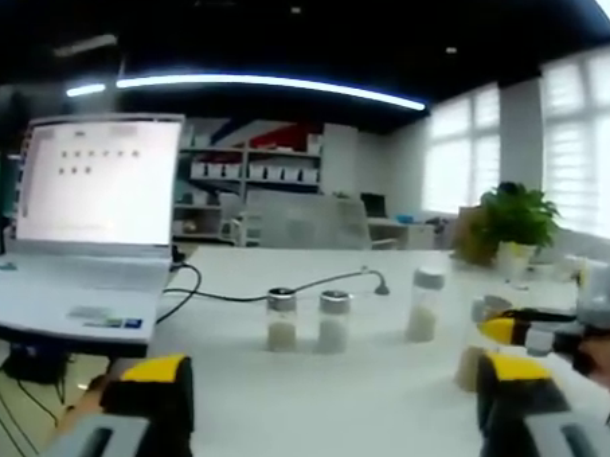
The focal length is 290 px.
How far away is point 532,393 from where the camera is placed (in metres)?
0.058

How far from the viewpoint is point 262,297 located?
607 mm

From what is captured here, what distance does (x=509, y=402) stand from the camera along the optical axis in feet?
0.193

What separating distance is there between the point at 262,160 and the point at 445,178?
3227 millimetres

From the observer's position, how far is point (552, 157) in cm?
186.6

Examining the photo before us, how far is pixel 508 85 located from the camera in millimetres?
2307

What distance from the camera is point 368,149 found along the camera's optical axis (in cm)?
545.2

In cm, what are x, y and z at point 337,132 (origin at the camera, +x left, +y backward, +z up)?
(-62.5, -533.9, 191.3)

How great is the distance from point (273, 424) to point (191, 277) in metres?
0.562

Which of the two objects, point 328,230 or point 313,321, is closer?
point 313,321

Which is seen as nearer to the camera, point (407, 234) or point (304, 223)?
point (304, 223)

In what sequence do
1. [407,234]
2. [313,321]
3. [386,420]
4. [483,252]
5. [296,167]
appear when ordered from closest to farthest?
[386,420]
[313,321]
[483,252]
[407,234]
[296,167]

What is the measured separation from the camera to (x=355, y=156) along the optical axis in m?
5.420

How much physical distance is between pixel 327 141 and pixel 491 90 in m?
3.259

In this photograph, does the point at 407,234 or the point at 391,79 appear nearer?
the point at 407,234

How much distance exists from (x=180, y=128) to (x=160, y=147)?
49 mm

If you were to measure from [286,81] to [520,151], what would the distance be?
3.054m

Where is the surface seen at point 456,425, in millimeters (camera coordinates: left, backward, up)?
(-161, -221, -220)

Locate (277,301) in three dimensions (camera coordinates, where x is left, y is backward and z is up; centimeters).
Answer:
(4.1, -40.0, -10.6)

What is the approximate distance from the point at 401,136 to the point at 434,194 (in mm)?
1644

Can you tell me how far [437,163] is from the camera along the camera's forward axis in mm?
3888

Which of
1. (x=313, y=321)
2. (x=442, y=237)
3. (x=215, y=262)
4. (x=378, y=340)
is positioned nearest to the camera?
(x=378, y=340)

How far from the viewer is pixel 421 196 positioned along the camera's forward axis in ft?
14.112
